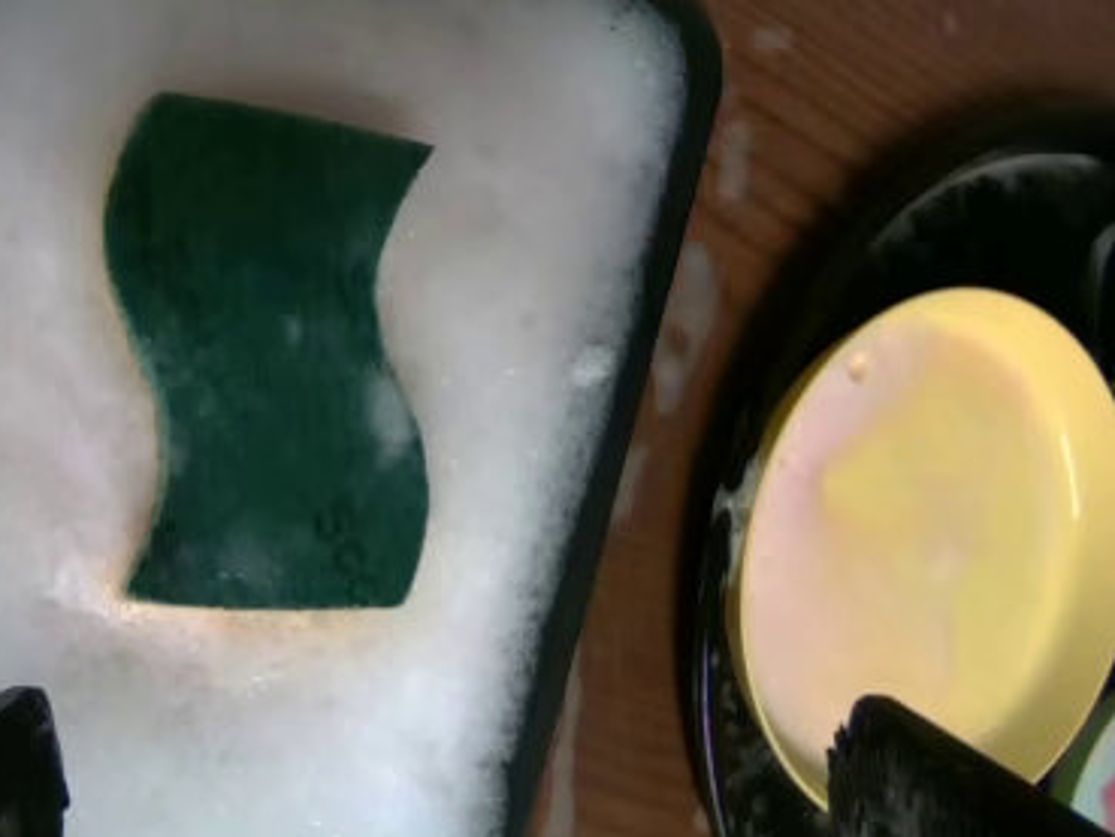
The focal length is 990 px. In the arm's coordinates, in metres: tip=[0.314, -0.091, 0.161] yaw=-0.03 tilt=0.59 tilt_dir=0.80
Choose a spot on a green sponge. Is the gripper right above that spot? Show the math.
Green sponge: at (255, 191)
Spot straight below the gripper: (195, 530)
Gap right in the picture ≈ 0.013 m
Gap up in the picture ≈ 0.076 m
Picture right, in the arm's axes = (cos(yaw), sin(yaw)) = (cos(-0.03), sin(-0.03)) = (1.000, -0.030)
Picture up, in the arm's axes = (-sin(yaw), cos(yaw)) = (0.030, 1.000)
Move = gap right × picture right + gap up × picture up = 0.013 × (1.000, -0.030) + 0.076 × (0.030, 1.000) = (0.015, 0.076) m
Goal = tip + move = (0.314, -0.091) + (0.015, 0.076) = (0.329, -0.015) m
Length of the move = √(0.015² + 0.076²) = 0.077 m
Lined up (within 0.02 m)? 0.077 ≥ 0.02, so no
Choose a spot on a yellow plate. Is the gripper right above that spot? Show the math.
Yellow plate: at (941, 536)
Spot straight below the gripper: (195, 530)
Gap right in the picture ≈ 0.262 m
Gap up in the picture ≈ -0.021 m
Picture right, in the arm's axes = (cos(yaw), sin(yaw)) = (cos(-0.03), sin(-0.03)) = (1.000, -0.030)
Picture up, in the arm's axes = (-sin(yaw), cos(yaw)) = (0.030, 1.000)
Move = gap right × picture right + gap up × picture up = 0.262 × (1.000, -0.030) + (-0.021) × (0.030, 1.000) = (0.261, -0.029) m
Goal = tip + move = (0.314, -0.091) + (0.261, -0.029) = (0.575, -0.120) m
Length of the move = √(0.261² + (-0.029)²) = 0.263 m
Lined up (within 0.02 m)? 0.263 ≥ 0.02, so no
